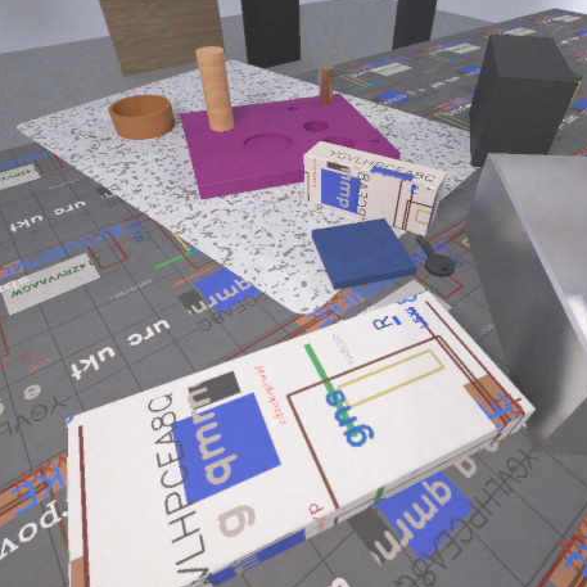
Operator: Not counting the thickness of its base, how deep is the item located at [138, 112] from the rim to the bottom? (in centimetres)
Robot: 1.9 cm
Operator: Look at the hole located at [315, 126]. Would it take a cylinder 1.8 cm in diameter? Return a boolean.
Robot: true
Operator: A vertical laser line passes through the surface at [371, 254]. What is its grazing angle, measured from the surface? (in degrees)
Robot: 90°
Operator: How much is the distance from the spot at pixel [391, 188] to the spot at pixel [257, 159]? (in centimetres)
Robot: 13.5 cm
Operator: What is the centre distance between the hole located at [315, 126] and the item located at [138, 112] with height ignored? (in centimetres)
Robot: 18.8 cm
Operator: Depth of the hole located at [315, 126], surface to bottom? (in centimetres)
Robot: 1.0 cm
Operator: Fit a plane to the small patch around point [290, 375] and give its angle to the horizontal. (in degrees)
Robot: 0°
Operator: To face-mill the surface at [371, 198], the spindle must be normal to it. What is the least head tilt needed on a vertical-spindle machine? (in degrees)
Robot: 90°
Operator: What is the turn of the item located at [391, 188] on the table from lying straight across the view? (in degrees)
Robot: 30°
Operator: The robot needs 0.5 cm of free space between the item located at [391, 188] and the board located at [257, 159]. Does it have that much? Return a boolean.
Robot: true
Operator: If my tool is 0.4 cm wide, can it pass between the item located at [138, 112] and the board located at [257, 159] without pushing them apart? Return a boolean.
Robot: true
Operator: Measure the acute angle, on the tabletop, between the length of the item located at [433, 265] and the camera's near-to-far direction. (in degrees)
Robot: 18°
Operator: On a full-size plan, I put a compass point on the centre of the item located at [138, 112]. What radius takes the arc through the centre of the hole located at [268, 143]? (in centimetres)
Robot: 15.5 cm
